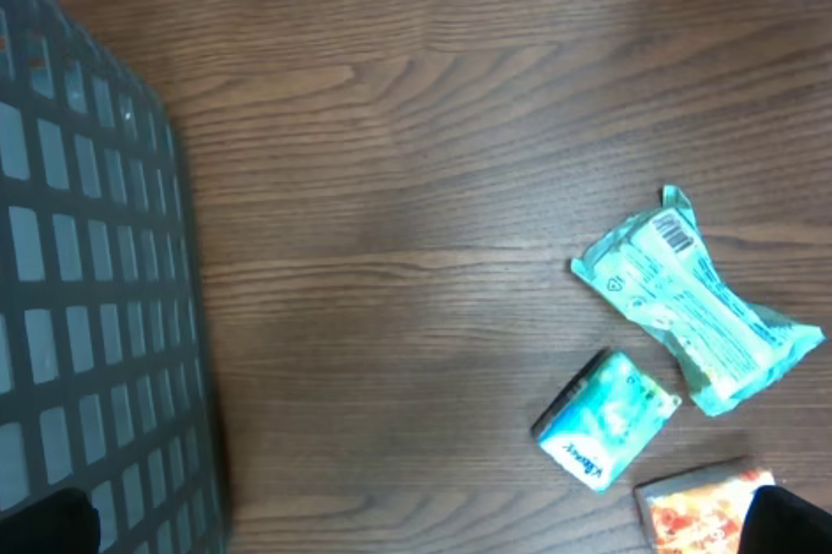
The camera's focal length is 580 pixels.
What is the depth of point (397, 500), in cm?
38.8
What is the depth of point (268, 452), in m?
0.396
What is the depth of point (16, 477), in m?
0.177
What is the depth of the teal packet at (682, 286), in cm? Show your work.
Physical span ~ 12.1 cm
Edge pixels: (625, 224), (771, 381)
Apparent span = sqrt((771 - 625)**2 + (381 - 224)**2) = 214 px
Depth = focal length * physical span / apparent span = 580 * 12.1 / 214 = 32.8 cm
